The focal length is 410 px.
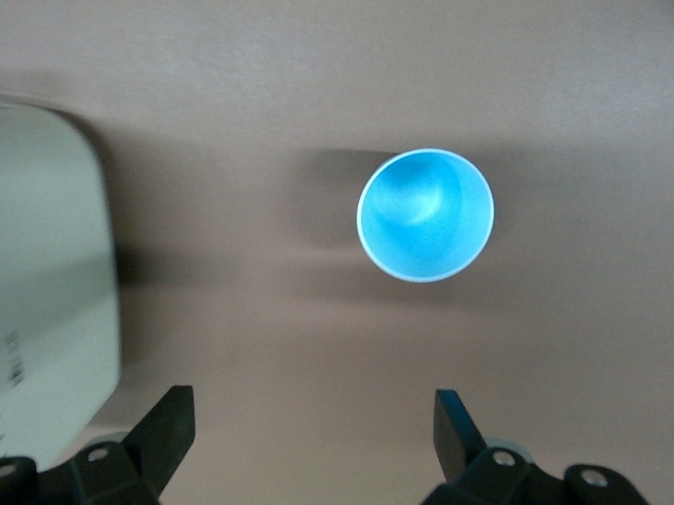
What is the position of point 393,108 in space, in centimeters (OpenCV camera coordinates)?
(3.7, -10.4, 28.6)

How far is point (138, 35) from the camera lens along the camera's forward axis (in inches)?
10.70

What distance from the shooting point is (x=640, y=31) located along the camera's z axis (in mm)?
268

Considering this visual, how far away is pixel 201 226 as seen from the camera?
1.030ft

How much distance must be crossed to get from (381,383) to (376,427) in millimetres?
48

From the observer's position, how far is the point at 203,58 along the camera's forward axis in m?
0.276

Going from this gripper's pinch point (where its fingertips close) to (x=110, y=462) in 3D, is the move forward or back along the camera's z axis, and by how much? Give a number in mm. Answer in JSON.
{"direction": "back", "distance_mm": 63}

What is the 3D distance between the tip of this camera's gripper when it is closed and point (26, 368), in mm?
177

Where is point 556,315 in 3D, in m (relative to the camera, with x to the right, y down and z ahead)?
(0.178, 0.048, 0.335)

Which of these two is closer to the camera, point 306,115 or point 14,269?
point 14,269

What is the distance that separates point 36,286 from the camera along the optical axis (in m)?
0.227

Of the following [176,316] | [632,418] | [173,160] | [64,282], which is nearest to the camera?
[64,282]

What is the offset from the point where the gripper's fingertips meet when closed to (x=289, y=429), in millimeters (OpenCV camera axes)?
(-37, 97, 211)

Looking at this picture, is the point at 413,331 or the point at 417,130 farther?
the point at 413,331

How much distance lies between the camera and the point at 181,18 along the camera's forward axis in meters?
0.269

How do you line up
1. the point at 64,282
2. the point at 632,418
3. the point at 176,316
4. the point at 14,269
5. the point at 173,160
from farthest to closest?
the point at 632,418 > the point at 176,316 > the point at 173,160 > the point at 64,282 > the point at 14,269

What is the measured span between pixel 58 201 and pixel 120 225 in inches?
2.93

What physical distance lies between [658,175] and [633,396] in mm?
196

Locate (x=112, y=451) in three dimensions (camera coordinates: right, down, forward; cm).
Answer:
(-6.0, 5.2, 10.7)

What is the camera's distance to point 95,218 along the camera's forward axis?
0.910ft

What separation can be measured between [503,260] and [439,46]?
16.4 cm

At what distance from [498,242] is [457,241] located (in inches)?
2.96

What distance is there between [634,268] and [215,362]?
35.3cm

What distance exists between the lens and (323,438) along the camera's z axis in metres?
0.378

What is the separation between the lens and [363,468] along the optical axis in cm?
38.9

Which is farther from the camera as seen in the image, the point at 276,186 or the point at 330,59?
the point at 276,186

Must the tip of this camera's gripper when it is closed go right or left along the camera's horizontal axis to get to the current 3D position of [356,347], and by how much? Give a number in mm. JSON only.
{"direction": "right", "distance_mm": 24}
